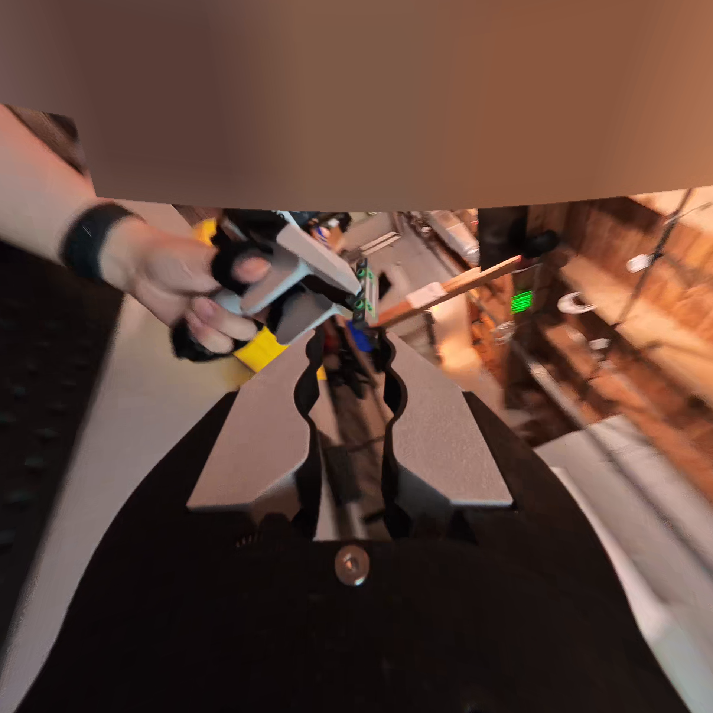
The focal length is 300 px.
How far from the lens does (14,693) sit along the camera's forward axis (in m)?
0.16

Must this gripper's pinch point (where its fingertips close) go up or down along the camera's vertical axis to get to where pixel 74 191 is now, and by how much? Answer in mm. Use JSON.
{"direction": "up", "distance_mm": 101}

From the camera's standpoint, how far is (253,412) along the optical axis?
0.282 ft

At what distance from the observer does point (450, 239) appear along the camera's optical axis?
493.1 cm

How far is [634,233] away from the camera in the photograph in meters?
2.76

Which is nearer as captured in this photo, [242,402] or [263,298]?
[242,402]

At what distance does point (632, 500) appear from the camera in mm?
3612

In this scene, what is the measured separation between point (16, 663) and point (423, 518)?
0.26 m

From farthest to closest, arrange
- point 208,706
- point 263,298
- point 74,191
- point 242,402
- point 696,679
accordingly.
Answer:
point 696,679, point 74,191, point 263,298, point 242,402, point 208,706

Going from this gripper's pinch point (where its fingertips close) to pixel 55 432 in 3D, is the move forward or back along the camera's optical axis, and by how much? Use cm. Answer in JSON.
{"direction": "forward", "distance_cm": 5.5}

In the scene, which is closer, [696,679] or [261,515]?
[261,515]

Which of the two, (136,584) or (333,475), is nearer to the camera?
(136,584)

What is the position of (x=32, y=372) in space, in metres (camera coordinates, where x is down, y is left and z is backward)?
(0.011, 0.228, -0.211)

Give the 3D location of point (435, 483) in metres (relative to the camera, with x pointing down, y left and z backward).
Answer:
(0.028, -0.018, -0.067)

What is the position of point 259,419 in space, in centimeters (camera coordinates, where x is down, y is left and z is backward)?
(1.8, 2.7, -8.4)

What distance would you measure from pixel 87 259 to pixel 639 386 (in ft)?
16.12

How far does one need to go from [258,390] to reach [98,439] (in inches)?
9.96

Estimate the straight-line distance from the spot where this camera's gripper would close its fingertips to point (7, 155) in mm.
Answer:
249

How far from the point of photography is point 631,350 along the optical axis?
342.8 centimetres

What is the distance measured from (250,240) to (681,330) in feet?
12.89

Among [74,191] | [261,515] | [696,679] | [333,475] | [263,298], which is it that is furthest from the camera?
[696,679]

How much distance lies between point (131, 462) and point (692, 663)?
4977 millimetres

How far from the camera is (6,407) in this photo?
0.621 ft

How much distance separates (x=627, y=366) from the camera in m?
3.60

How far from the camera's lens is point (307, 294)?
0.22 meters

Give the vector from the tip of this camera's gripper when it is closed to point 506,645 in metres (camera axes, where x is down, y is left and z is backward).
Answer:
(0.053, -0.022, 0.112)
